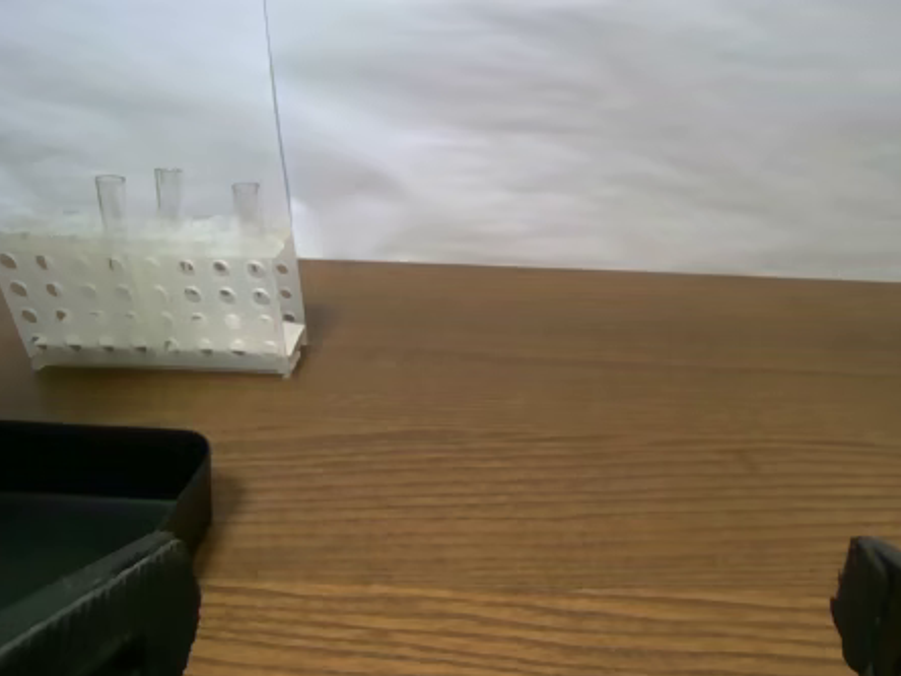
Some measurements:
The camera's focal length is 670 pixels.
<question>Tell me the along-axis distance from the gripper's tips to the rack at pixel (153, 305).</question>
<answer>about 30.9 centimeters</answer>
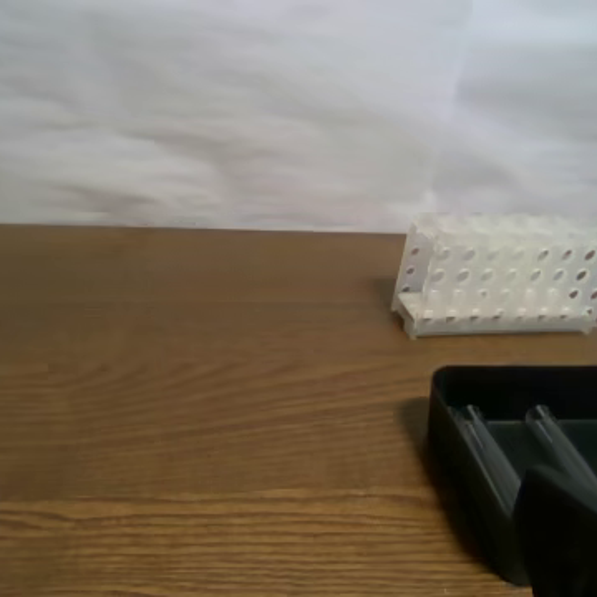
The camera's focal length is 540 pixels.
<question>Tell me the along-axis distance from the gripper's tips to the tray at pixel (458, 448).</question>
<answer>about 17.5 centimeters</answer>
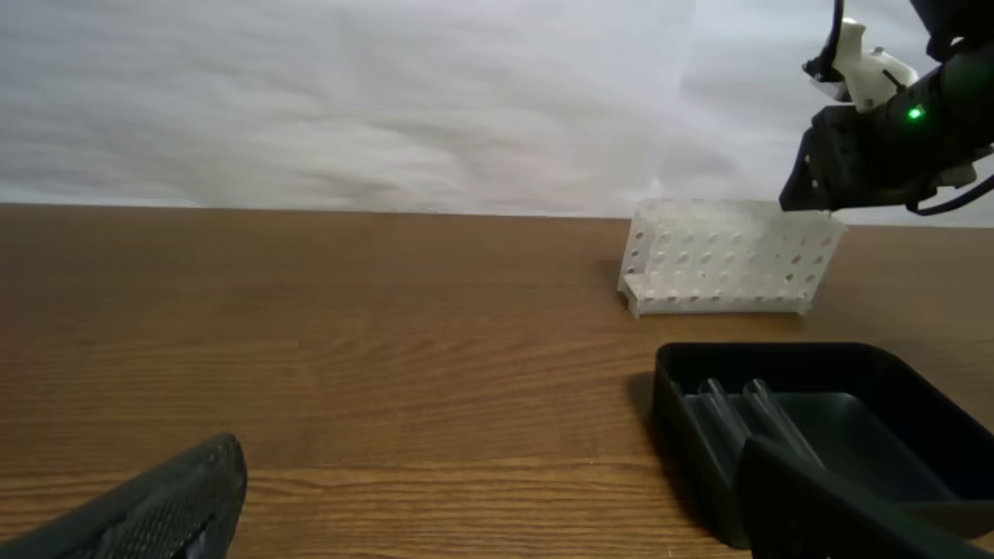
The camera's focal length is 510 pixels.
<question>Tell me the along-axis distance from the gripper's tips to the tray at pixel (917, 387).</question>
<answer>about 22.0 centimeters</answer>
